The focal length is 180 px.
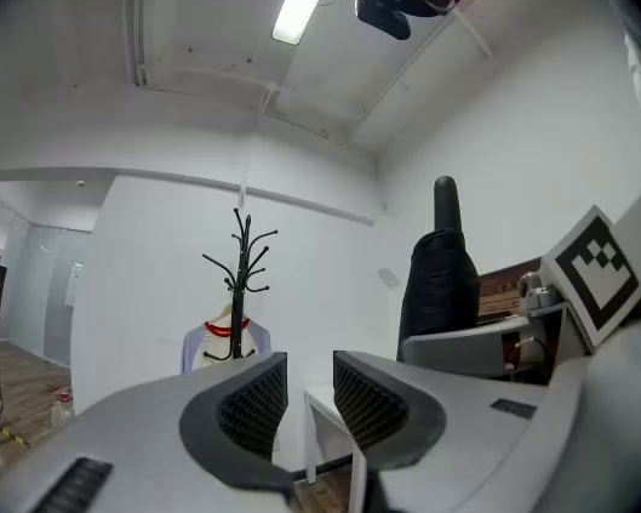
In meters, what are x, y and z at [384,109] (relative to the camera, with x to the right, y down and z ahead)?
(0.731, -1.625, 1.666)

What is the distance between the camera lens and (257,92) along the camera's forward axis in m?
1.607

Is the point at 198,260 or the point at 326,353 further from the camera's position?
the point at 326,353

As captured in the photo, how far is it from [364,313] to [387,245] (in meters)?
0.726

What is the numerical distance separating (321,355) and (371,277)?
2.735 feet

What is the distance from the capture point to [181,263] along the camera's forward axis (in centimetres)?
102.7

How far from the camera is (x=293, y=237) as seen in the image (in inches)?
57.34

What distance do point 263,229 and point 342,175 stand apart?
1063 mm

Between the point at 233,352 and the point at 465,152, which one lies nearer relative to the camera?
the point at 233,352

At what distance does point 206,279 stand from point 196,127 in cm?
145.1

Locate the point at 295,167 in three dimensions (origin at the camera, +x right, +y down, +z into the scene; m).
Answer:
(-0.233, -0.834, 1.609)

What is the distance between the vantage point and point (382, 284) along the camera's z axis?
5.636 ft

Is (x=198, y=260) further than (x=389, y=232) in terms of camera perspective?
No

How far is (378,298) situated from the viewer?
1642mm

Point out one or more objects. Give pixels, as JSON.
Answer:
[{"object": "table leg", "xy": [310, 443]}, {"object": "umbrella", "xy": [444, 264]}]

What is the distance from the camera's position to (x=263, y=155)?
1502mm

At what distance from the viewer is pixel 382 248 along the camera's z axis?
71.61 inches

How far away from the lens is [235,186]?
132.5 cm
